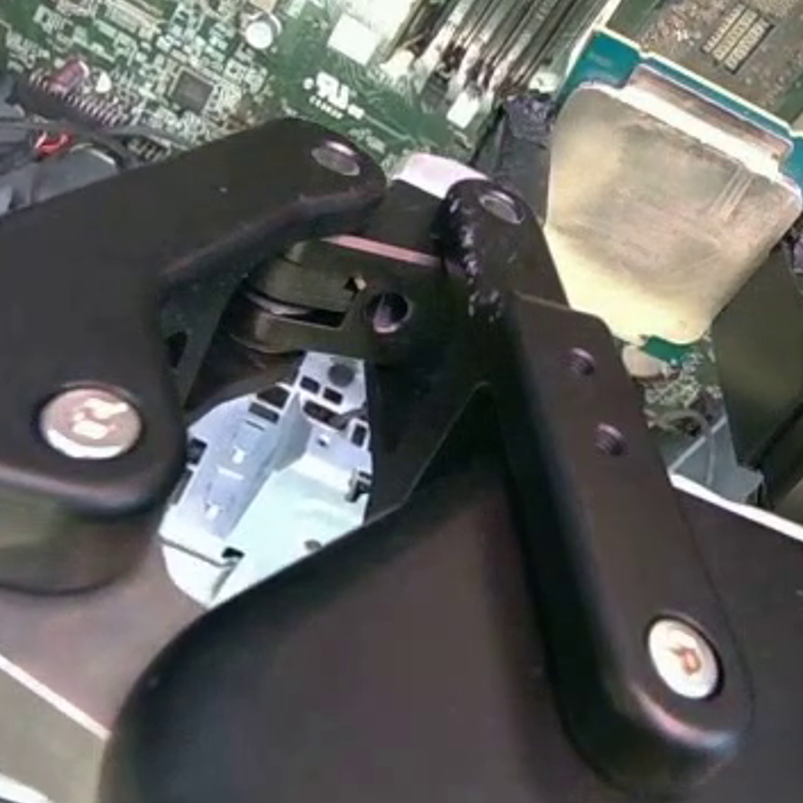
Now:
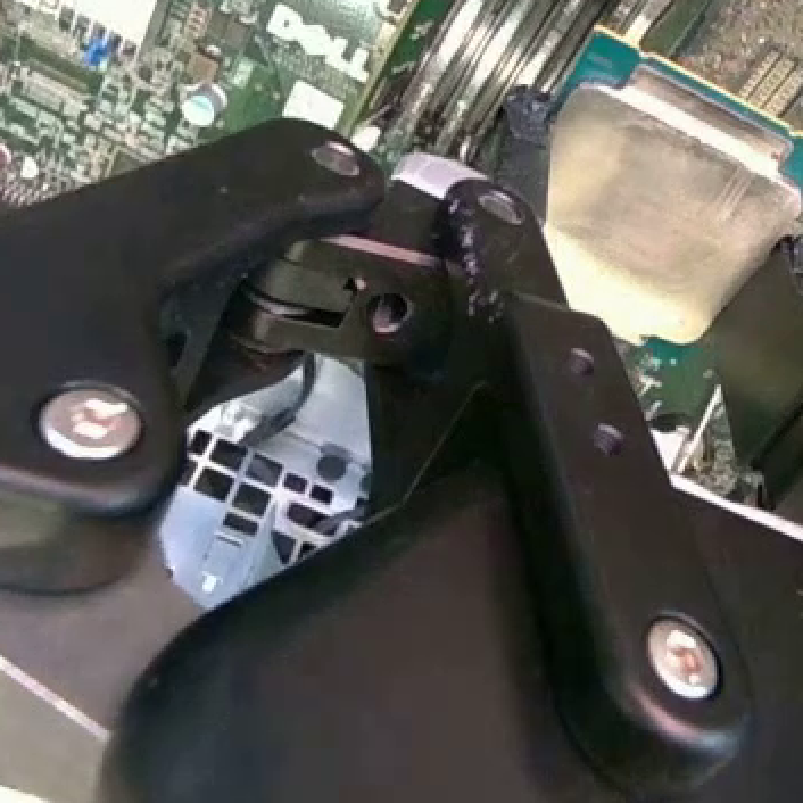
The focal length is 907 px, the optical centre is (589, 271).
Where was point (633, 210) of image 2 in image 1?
moved
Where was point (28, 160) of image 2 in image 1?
[103, 75]
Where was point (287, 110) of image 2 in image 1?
[332, 40]
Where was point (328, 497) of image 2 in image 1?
[339, 398]
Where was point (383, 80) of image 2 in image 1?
[421, 11]
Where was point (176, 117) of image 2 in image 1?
[236, 41]
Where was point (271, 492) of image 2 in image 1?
[289, 390]
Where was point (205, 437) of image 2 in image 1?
hidden
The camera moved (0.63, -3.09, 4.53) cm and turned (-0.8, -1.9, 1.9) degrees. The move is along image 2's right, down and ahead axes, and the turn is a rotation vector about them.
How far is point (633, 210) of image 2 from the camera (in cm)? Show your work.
Match in image 1: it moved, so can't triangulate
Depth ≈ 14.6 cm
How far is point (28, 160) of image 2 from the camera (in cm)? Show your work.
Match in image 1: (103, 75)
Lens distortion: small
Corrected for the turn = (103, 75) rotated by (0.8, 1.9, -1.9) degrees = (133, 81)
Disparity in x = 133 − 28 = 105 px
Pixels from centre = 133 − 589 = -456 px
Depth = (focal length × move right − pixels from centre × move ahead) / disparity = (907 × 0.63 − (-456) × 4.53) / 105 = (571.41 − (-2065.68)) / 105 = 2637.09 / 105 = 25.1 cm
